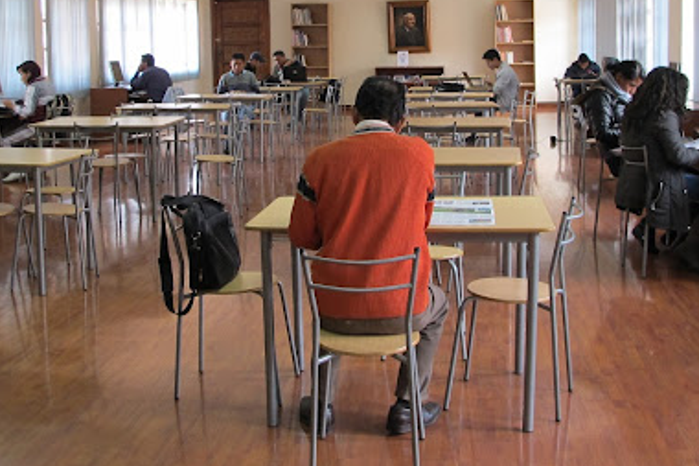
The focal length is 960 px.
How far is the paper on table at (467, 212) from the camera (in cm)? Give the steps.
Edge pixels: (432, 212), (494, 212)
Physical size: about 23.3 cm
Size in the image = 494 - 432 = 62 px
Depth = focal length * physical size / size in the image = 960 * 23.3 / 62 = 360.8 cm
